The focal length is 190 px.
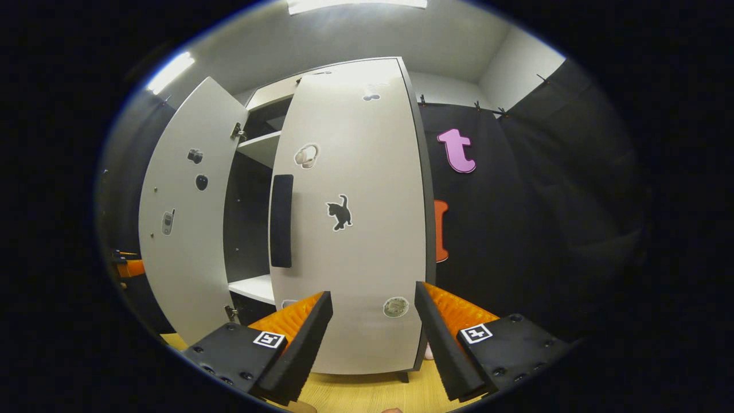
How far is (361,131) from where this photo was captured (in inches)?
11.39

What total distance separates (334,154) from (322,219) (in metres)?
0.123

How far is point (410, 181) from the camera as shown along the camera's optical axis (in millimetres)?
263

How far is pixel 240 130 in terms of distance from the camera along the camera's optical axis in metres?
0.413

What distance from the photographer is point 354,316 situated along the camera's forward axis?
0.793 ft

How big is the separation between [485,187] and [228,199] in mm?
1046

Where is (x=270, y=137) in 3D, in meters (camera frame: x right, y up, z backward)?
(-0.263, 0.222, -0.405)

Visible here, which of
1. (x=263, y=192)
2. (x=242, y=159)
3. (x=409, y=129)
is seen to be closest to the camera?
(x=409, y=129)

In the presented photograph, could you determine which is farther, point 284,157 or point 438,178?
point 438,178

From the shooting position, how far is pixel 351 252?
0.255 metres

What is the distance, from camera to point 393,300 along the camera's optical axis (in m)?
0.238

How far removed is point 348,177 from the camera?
0.275 meters

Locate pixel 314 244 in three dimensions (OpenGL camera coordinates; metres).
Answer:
(-0.081, -0.057, -0.264)

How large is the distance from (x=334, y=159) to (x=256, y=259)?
1.554ft

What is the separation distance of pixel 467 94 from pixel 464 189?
1.674m

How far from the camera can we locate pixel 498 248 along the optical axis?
2.306 ft

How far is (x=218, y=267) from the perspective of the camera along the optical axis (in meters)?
0.329

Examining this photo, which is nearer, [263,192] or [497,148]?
[263,192]

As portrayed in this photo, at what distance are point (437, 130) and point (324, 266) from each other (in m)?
0.944

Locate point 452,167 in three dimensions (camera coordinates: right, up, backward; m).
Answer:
(0.416, 0.242, -0.806)

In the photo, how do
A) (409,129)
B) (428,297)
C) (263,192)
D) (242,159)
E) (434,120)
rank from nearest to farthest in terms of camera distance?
(428,297) < (409,129) < (242,159) < (263,192) < (434,120)

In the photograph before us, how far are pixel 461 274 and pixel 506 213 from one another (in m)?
0.409

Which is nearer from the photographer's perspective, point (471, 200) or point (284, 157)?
point (284, 157)
